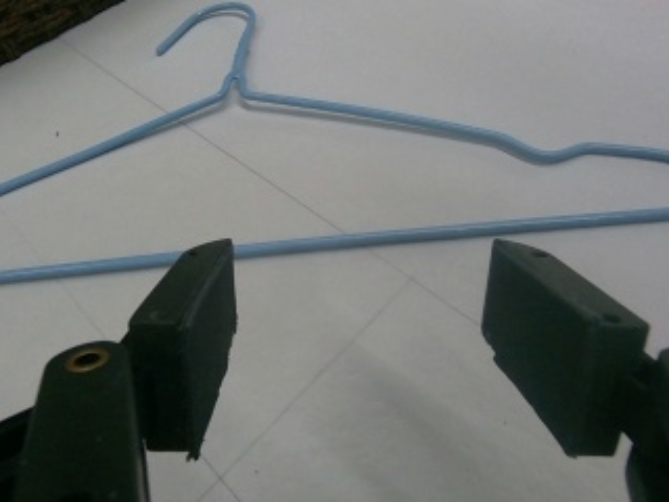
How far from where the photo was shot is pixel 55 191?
0.210m

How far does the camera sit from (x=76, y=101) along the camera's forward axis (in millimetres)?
248

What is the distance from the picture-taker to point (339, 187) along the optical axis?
0.650 ft

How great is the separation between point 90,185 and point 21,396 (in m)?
0.100

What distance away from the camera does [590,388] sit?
2.83 inches

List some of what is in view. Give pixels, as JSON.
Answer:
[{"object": "blue hanger", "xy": [368, 241]}]

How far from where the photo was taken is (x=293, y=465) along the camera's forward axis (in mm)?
135

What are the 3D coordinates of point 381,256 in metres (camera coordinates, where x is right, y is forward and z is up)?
(0.018, 0.176, -0.002)

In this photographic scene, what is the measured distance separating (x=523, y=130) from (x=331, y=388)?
146 mm

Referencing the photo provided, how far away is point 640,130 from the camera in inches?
8.04

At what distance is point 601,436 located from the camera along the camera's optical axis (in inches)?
2.90

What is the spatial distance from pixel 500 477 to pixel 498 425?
15mm

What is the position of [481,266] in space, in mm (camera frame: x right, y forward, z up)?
(55, 171, -6)

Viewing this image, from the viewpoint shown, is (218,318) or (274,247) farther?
(274,247)

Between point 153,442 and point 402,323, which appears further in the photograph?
point 402,323

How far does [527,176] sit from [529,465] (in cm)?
11.5

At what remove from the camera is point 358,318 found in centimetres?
16.2

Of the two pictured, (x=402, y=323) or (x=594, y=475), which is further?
(x=402, y=323)
